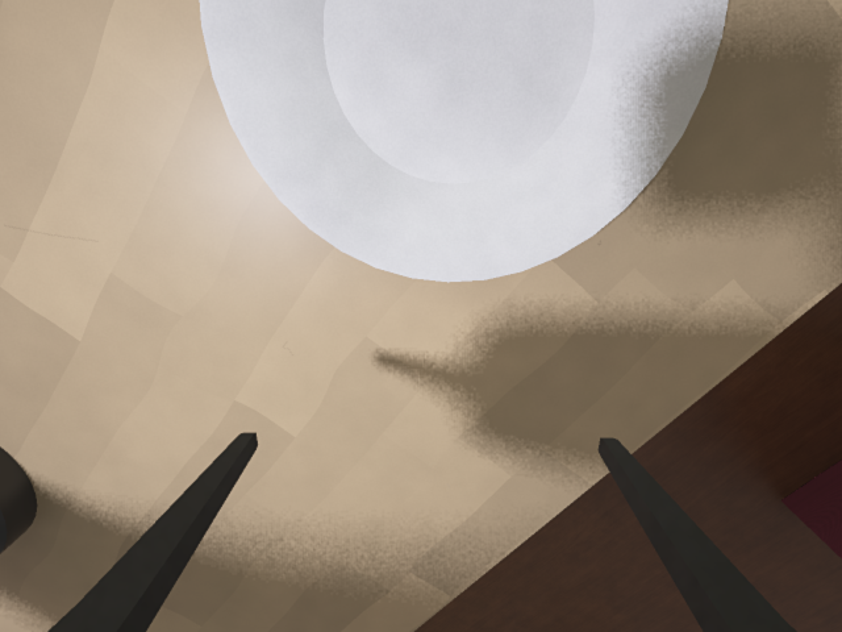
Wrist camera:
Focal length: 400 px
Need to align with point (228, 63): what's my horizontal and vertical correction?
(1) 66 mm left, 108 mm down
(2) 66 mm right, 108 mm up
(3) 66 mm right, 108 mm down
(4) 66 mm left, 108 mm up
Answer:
(4) 66 mm left, 108 mm up
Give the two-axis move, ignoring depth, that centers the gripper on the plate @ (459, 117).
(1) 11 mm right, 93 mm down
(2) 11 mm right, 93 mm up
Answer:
(2) 11 mm right, 93 mm up
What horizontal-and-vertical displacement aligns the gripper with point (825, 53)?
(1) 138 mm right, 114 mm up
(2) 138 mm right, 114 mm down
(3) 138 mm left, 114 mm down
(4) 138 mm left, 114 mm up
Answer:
(1) 138 mm right, 114 mm up
